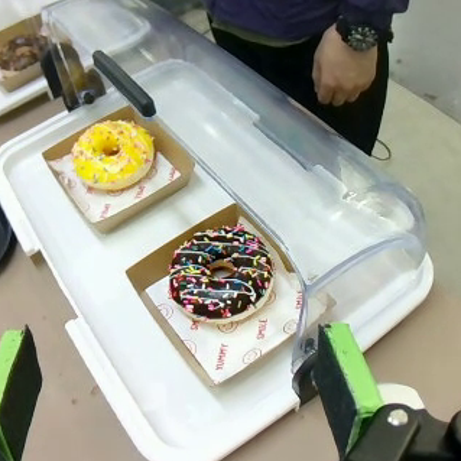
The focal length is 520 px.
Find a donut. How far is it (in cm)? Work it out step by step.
Location: (207, 295)
Endpoints: (169, 274), (272, 274)
Span in the image = 272 − 169 = 103 px
True span ≈ 9.1 cm
Depth = focal length × true span ÷ span in the image = 520 × 9.1 ÷ 103 = 45.9 cm
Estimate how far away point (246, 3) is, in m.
0.733
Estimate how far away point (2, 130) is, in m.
0.690
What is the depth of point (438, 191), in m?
1.543
